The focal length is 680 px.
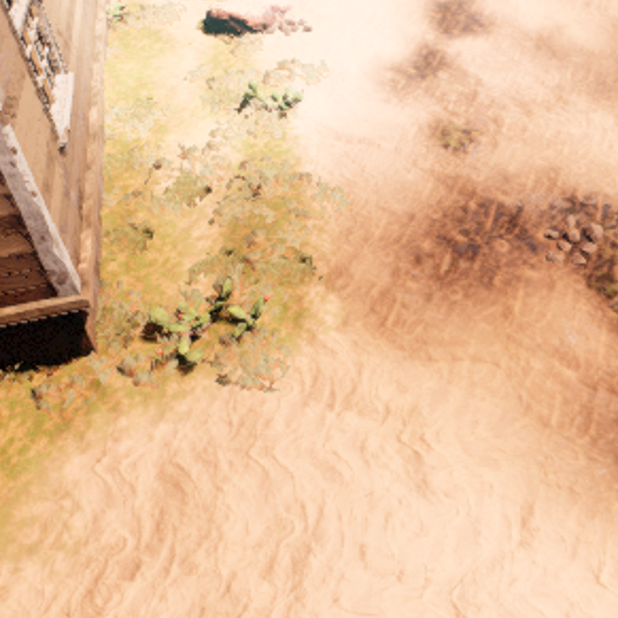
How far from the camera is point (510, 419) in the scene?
21.2ft

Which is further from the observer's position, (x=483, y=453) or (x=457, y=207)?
(x=457, y=207)

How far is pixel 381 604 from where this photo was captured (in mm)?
5536

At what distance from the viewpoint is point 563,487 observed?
5966 mm

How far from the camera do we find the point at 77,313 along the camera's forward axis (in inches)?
276

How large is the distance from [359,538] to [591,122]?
703 centimetres

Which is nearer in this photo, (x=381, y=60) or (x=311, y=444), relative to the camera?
(x=311, y=444)

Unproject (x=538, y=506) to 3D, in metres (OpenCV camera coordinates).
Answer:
(1.98, 1.65, 5.89)

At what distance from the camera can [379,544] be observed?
19.1ft

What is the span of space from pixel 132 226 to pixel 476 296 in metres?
4.39

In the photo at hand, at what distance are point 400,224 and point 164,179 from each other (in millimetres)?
3385

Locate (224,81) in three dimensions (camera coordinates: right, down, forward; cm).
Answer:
(-138, -383, 1110)

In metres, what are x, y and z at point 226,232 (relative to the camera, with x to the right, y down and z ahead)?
(-1.01, -1.01, 8.60)

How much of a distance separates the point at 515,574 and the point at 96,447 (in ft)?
12.8

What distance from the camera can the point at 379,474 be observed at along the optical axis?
6.22 m

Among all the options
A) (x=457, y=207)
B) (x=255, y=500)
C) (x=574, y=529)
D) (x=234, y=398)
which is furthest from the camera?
(x=457, y=207)

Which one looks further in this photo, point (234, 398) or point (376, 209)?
point (376, 209)

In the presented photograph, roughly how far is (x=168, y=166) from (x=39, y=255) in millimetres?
3726

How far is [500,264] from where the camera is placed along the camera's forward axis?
7.81 m

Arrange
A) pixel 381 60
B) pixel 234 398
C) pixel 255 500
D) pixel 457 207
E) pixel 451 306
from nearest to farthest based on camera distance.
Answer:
pixel 255 500, pixel 234 398, pixel 451 306, pixel 457 207, pixel 381 60

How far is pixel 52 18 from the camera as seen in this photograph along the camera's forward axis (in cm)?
771

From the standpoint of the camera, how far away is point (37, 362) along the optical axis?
7.40 m

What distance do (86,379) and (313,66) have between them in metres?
6.67
